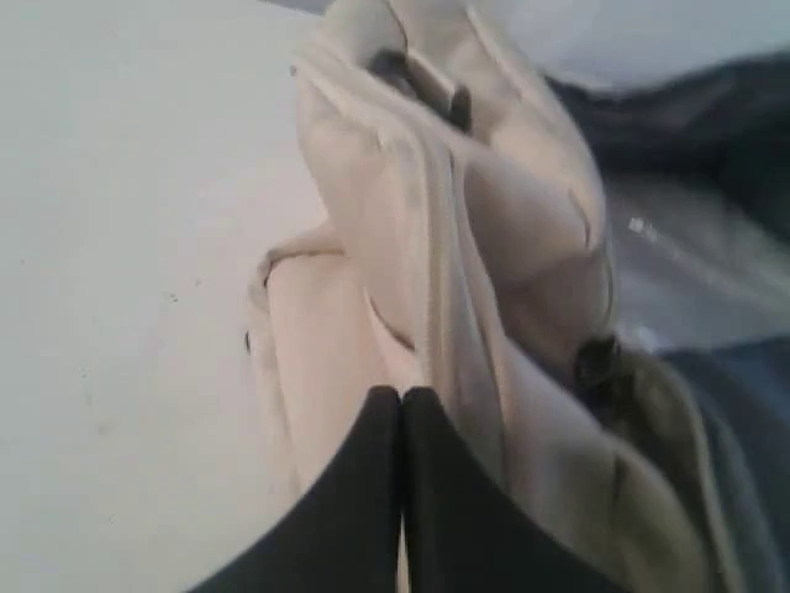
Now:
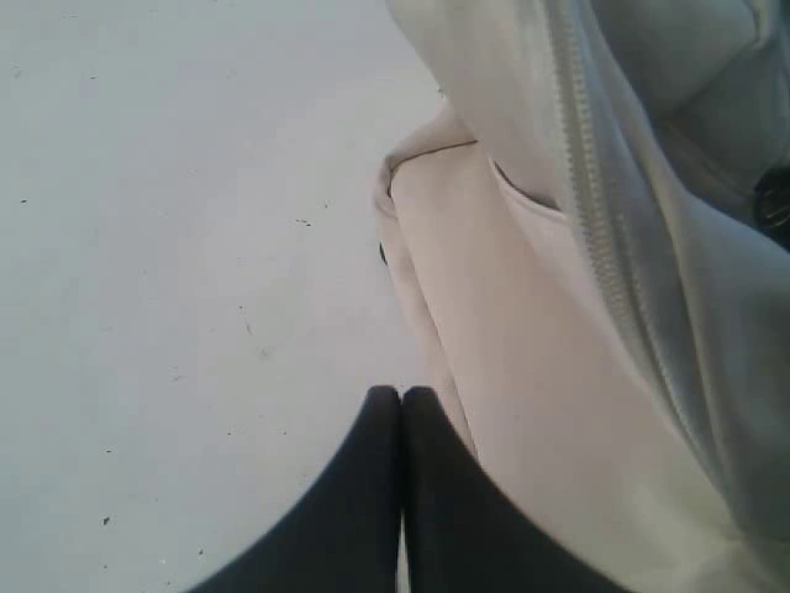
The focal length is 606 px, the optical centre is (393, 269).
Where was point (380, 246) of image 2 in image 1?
[247, 335]
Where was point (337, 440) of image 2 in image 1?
[164, 532]
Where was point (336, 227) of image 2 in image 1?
[205, 308]
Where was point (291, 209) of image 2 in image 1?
[162, 281]
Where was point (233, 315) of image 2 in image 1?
[76, 383]
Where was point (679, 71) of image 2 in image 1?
[526, 259]
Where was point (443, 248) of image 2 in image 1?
[308, 349]
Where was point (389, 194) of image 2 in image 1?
[265, 285]
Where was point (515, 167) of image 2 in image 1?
[390, 307]
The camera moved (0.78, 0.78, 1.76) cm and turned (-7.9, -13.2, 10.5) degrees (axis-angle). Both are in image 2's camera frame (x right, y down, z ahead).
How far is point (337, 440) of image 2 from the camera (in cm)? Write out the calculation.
In image 1: (164, 532)
Lens distortion: small
With the camera's turn undone = (164, 532) rotated by (7.9, 13.2, -10.5) degrees = (359, 449)
Parallax in x = 359 − 337 = 22 px
Pixels from centre = 359 − 393 = -34 px
Depth = (focal length × move right − pixels from centre × move ahead) / parallax = (606 × 0.78 − (-34) × 1.76) / 22 = (472.68 − (-59.84)) / 22 = 532.52 / 22 = 24.2 cm
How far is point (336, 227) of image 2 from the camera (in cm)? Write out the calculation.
In image 1: (205, 308)
Lens distortion: small
With the camera's turn undone = (205, 308) rotated by (7.9, 13.2, -10.5) degrees = (352, 244)
Parallax in y = 244 − 227 = 17 px
Pixels from centre = 244 − 269 = -25 px
Depth = (focal length × move down − pixels from centre × move ahead) / parallax = (606 × 0.78 − (-25) × 1.76) / 17 = (472.68 − (-44)) / 17 = 516.68 / 17 = 30.4 cm
